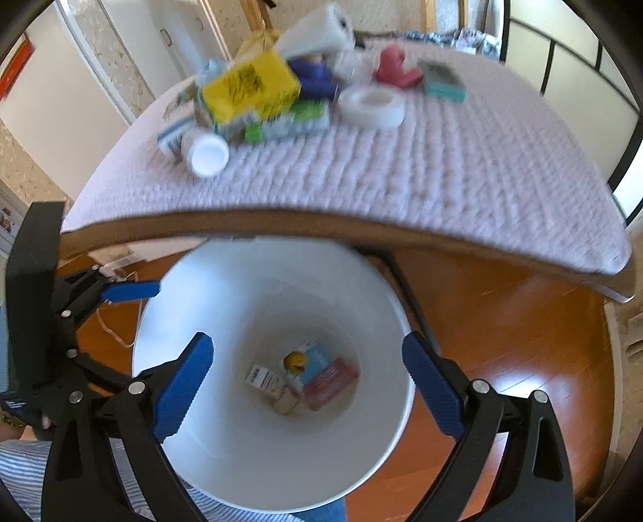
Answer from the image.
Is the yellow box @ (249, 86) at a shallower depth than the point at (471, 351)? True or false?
true
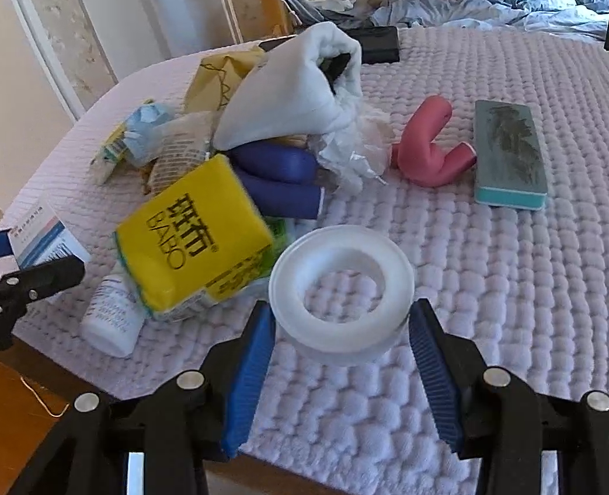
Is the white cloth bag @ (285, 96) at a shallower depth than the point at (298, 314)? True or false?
false
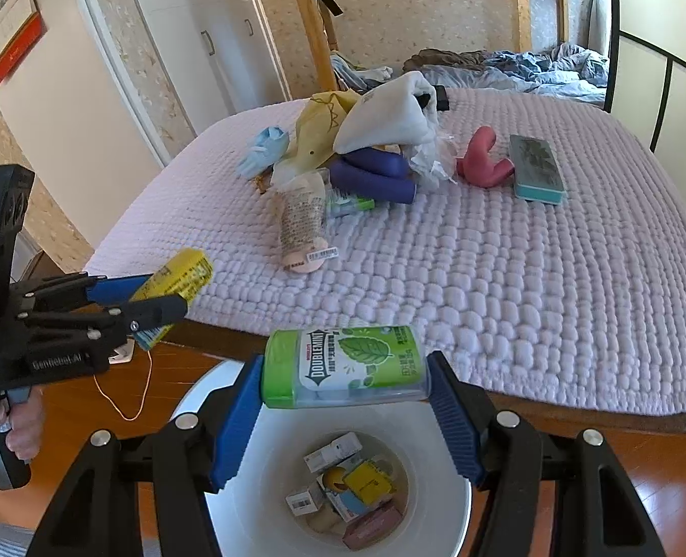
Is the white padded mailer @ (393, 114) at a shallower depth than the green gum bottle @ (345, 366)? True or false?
false
